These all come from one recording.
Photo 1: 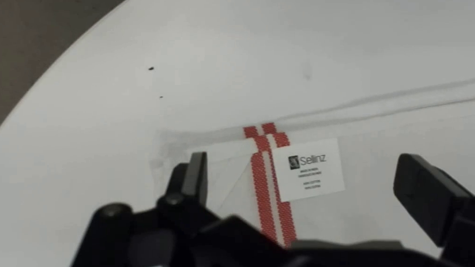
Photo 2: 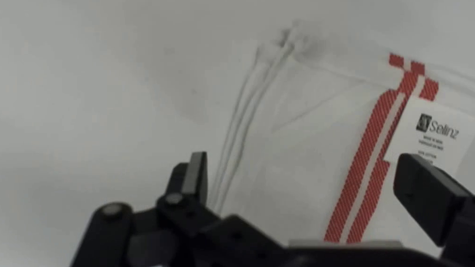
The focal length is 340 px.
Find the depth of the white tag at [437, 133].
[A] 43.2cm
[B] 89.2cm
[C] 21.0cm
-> C
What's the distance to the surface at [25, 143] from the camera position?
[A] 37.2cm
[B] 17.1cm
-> B
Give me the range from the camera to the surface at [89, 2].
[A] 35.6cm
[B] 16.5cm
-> B
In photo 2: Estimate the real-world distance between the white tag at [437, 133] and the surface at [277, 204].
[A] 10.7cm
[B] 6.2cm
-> A
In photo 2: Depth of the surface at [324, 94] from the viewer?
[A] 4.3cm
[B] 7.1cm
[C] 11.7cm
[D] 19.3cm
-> D
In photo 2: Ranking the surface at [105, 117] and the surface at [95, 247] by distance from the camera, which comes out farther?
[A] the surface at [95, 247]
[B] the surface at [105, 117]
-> B
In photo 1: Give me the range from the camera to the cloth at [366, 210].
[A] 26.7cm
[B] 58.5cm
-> A
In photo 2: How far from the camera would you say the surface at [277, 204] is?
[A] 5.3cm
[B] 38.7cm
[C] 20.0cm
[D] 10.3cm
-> C
